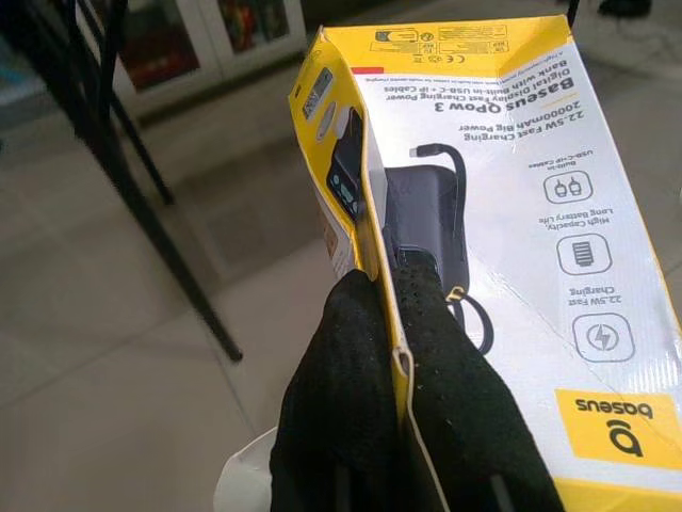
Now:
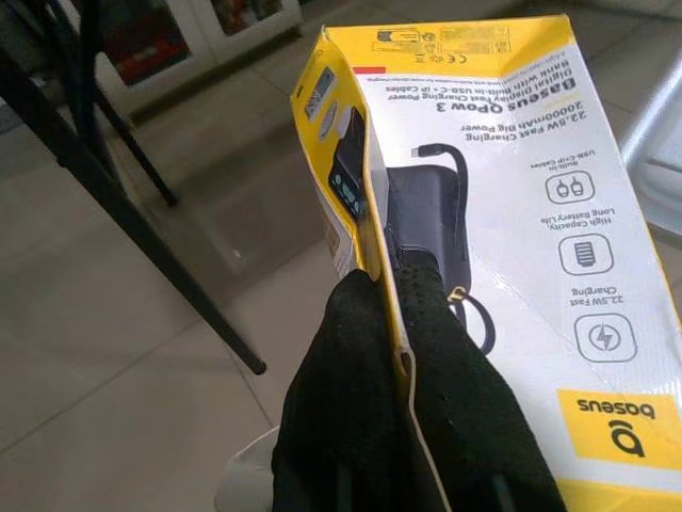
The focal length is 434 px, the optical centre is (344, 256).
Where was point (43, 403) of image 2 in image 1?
[25, 378]
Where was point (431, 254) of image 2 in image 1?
moved
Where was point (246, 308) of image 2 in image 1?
[230, 302]
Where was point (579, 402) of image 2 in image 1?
moved
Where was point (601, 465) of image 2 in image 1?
moved
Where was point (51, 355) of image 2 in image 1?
[38, 334]
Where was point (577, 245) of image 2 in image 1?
moved
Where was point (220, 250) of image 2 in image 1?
[210, 247]
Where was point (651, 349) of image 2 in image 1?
moved
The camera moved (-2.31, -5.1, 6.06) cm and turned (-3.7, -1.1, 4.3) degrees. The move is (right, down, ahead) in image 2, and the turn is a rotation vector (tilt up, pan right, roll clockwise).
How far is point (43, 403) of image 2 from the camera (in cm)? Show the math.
Match in image 1: (25, 378)
Lens distortion: small
Without the rotation = (25, 378) rotated by (3.7, 1.1, -4.3) degrees = (52, 369)
Shift in y = 369 - 403 = -34 px
Pixels from centre = 369 - 256 = 113 px
Depth = (focal length * move down - pixels from centre * move ahead) / shift = (434 * (-5.1) - 113 * 6.06) / (-34) = (-2213.4 - 684.78) / (-34) = -2898.18 / (-34) = 85.2 cm
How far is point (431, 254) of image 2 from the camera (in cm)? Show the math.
Match in image 1: it moved, so can't triangulate
Depth ~ 11.1 cm
